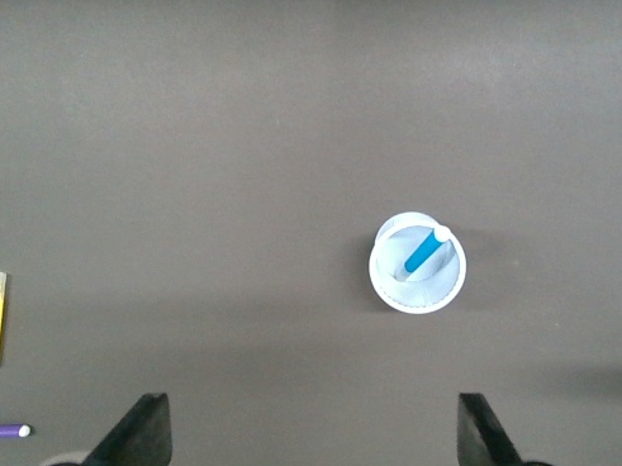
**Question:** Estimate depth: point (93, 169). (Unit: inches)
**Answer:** Approx. 23.4in.

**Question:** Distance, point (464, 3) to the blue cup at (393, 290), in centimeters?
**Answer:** Approx. 30.9cm.

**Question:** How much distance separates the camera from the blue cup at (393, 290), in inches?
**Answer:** Approx. 20.0in.

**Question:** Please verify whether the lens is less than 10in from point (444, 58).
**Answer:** No.

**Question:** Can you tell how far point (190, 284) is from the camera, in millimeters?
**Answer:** Approx. 598mm.

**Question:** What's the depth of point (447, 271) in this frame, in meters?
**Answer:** Approx. 0.497m.

